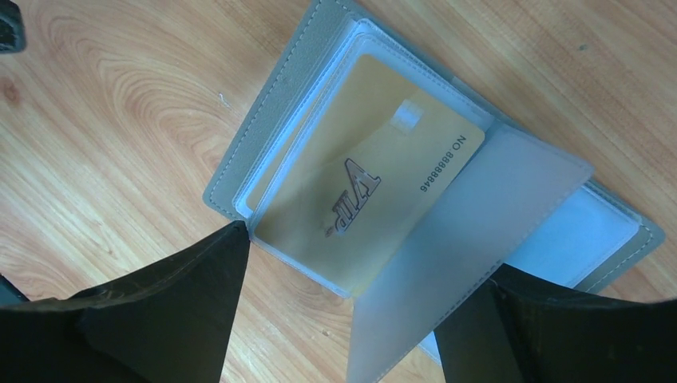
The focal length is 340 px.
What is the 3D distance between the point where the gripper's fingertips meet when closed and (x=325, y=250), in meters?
0.010

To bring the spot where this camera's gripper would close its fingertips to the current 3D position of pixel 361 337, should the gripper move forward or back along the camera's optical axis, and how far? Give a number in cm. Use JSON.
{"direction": "back", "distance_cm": 2.7}

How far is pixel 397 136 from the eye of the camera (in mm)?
126

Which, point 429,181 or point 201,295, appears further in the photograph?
point 429,181

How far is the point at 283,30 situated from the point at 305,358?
0.165 m

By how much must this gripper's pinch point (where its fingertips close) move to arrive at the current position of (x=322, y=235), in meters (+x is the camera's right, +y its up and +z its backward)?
(0.001, -0.001, 0.008)

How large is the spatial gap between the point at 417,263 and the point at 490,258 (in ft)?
0.117

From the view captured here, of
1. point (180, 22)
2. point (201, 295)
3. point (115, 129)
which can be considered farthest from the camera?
point (115, 129)

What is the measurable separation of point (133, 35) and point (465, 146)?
0.510 ft

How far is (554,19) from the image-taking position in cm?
12.1

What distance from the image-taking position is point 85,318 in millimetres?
53

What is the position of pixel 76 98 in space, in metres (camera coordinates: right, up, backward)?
(-0.133, 0.047, -0.174)

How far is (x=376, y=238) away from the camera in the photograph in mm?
138

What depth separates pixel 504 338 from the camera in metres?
0.074

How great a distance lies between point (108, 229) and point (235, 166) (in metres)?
0.100

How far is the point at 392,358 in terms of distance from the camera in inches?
3.80

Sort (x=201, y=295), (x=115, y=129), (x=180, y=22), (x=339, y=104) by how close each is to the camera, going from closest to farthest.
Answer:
(x=201, y=295), (x=339, y=104), (x=180, y=22), (x=115, y=129)

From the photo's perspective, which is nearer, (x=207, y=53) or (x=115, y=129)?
(x=207, y=53)

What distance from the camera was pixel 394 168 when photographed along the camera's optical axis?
0.129m

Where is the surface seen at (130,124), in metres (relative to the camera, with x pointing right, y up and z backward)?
(-0.103, 0.033, -0.171)

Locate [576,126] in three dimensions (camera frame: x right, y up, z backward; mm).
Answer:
(91, 24, -129)

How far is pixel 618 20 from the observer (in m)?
0.118

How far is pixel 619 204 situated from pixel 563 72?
0.181ft

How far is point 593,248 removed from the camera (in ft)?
0.434

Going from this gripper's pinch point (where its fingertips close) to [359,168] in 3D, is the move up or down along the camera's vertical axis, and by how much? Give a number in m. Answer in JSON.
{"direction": "up", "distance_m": 0.026}

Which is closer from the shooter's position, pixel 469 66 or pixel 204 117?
pixel 469 66

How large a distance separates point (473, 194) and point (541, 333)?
5.7cm
